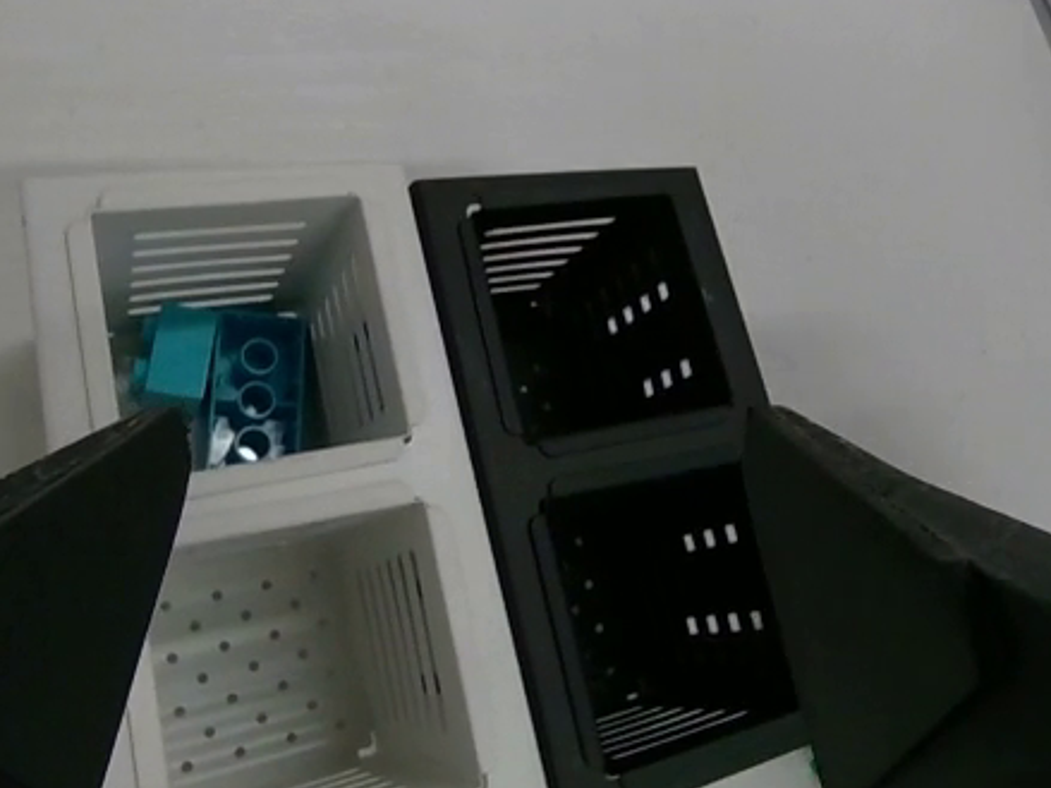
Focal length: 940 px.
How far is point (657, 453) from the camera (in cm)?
28.5
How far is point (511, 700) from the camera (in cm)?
24.6
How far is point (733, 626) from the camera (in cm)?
32.6
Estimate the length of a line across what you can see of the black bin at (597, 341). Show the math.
Physical size ≈ 18.5 cm
Edge pixels: (563, 176), (691, 786)
Size in pixels = √((691 - 563)² + (786 - 176)²) = 623 px
